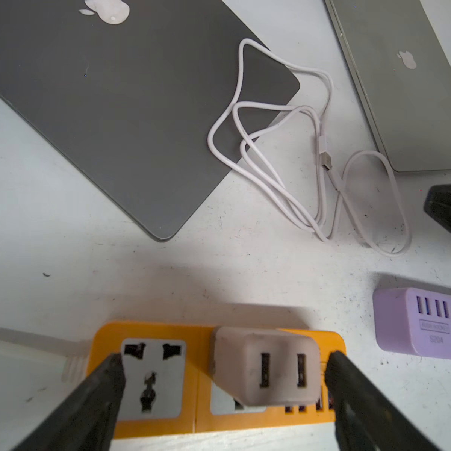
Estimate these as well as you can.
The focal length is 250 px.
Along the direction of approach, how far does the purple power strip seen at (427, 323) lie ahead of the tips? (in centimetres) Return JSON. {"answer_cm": 8.3}
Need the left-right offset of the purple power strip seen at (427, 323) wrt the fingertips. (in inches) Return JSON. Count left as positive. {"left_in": -6.5}
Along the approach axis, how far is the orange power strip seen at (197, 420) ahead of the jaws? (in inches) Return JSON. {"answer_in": 0.4}
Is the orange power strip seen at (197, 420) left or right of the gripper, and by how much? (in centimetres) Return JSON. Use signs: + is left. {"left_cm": 1.3}
